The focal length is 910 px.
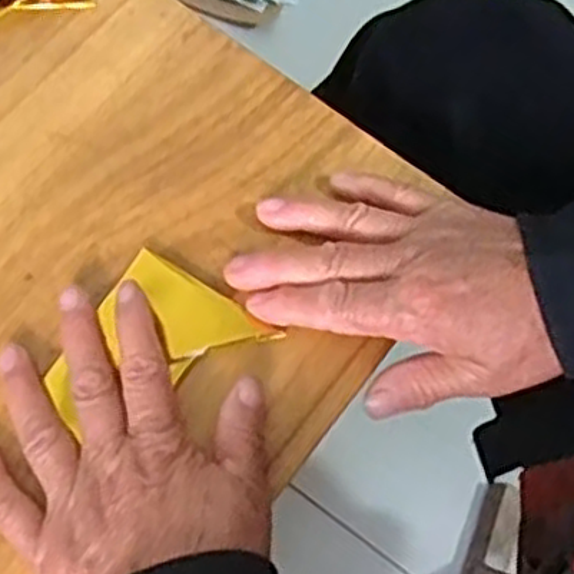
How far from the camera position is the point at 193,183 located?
1.414 ft

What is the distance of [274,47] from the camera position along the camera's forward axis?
1.012 metres

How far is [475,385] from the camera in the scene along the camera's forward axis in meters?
0.383

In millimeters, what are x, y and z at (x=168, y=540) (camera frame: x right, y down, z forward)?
(-44, 92, 344)

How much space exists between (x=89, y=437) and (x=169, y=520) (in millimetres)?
52

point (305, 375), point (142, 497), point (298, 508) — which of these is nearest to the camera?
point (142, 497)

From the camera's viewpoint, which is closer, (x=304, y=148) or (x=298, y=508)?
(x=304, y=148)

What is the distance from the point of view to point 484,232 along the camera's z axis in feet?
1.276

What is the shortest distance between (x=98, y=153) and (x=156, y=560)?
19.4cm

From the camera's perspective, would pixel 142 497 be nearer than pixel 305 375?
Yes

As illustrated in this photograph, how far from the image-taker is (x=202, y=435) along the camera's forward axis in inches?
15.55

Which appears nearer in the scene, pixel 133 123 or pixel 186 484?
pixel 186 484

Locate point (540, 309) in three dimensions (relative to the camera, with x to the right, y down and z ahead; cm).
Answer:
(9.9, 0.8, 36.5)

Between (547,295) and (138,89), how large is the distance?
0.728 ft

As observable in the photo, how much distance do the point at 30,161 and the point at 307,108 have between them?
138 mm

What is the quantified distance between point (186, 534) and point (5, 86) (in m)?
0.239

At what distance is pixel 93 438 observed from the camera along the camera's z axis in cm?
37.5

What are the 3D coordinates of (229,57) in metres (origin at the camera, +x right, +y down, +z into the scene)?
(-0.029, -0.117, 0.453)

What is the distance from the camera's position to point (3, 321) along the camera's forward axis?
0.410m

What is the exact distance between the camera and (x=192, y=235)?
423mm

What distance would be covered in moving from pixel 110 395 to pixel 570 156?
0.823 feet

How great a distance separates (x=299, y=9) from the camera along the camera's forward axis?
1.006 m

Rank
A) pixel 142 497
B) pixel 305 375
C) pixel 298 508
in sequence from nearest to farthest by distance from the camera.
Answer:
pixel 142 497 < pixel 305 375 < pixel 298 508
